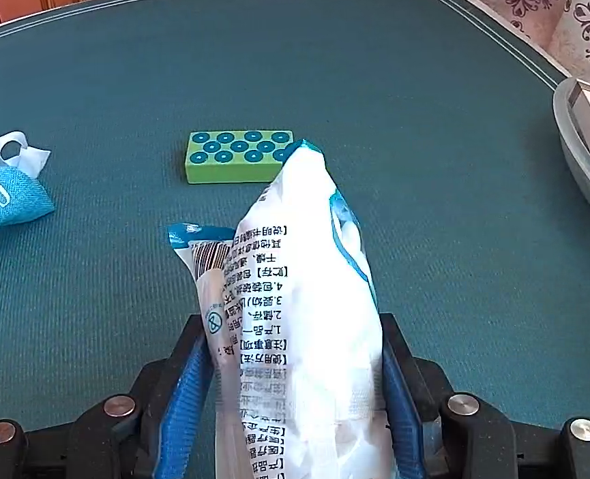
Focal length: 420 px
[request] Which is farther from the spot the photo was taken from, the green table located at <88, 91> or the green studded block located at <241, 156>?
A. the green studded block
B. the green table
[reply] B. the green table
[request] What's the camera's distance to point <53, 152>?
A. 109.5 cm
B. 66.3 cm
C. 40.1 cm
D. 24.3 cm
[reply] D. 24.3 cm
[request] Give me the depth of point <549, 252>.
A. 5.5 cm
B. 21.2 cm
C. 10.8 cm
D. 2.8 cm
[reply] B. 21.2 cm
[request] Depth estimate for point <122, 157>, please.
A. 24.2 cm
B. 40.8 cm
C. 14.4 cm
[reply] A. 24.2 cm
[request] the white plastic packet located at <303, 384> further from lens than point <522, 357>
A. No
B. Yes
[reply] A. No
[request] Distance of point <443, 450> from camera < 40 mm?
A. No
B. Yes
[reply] A. No
